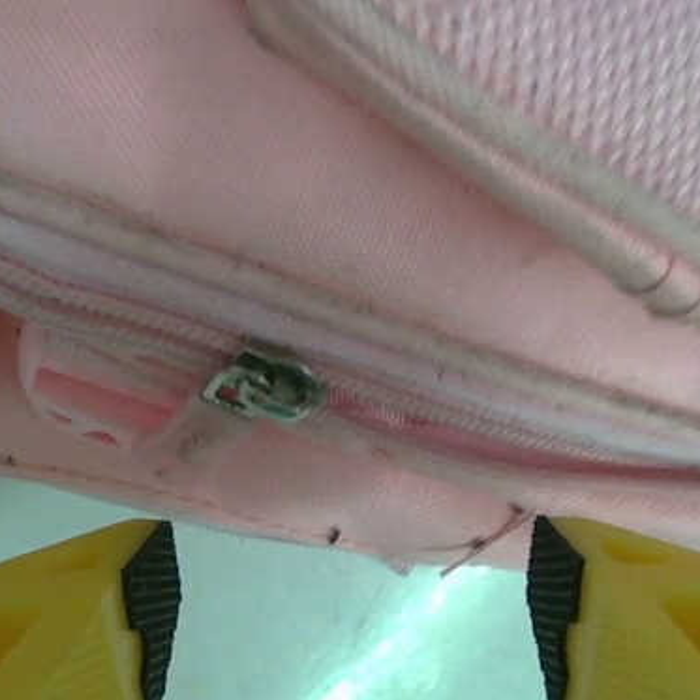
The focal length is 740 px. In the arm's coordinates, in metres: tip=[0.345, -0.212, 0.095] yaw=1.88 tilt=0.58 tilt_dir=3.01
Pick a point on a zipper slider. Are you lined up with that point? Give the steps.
Zipper slider: at (263, 381)
Going straight down, the gripper lands at: (307, 506)
Gap right in the image ≈ -0.011 m
Gap up in the image ≈ 0.021 m
Image right, in the arm's axes = (cos(yaw), sin(yaw)) = (cos(1.88), sin(1.88)) = (-0.304, 0.953)
Image up, in the arm's axes = (-sin(yaw), cos(yaw)) = (-0.953, -0.304)
Move = gap right · image right + gap up · image up = -0.011 · (-0.304, 0.953) + 0.021 · (-0.953, -0.304) = (-0.017, -0.017) m
Target = tip + move = (0.345, -0.212) + (-0.017, -0.017) = (0.328, -0.229) m
Distance to move = √((-0.017)² + (-0.017)²) = 0.024 m
Lined up (within 0.02 m)? 0.024 ≥ 0.02, so no
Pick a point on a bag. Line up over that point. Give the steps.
Bag: at (381, 194)
Going straight down, the gripper lands at: (307, 506)
Gap right in the image ≈ 0.002 m
Gap up in the image ≈ 0.045 m
Image right, in the arm's axes = (cos(yaw), sin(yaw)) = (cos(1.88), sin(1.88)) = (-0.304, 0.953)
Image up, in the arm's axes = (-sin(yaw), cos(yaw)) = (-0.953, -0.304)
Move = gap right · image right + gap up · image up = 0.002 · (-0.304, 0.953) + 0.045 · (-0.953, -0.304) = (-0.043, -0.012) m
Target = tip + move = (0.345, -0.212) + (-0.043, -0.012) = (0.302, -0.224) m
Distance to move = √((-0.043)² + (-0.012)²) = 0.045 m
Lined up before moving (within 0.02 m)? 0.045 ≥ 0.02, so no
